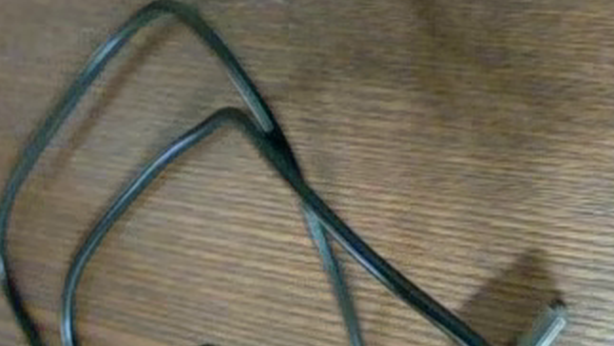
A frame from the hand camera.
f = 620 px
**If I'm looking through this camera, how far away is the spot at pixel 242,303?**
6.6 inches

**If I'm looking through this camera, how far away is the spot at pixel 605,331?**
5.1 inches

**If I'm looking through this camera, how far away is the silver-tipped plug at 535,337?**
5.4 inches

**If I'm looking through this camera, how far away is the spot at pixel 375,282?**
6.0 inches

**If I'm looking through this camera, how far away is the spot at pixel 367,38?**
5.6 inches

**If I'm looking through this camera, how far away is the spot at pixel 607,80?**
4.8 inches

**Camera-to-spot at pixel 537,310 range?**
5.4 inches

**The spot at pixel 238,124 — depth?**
6.3 inches

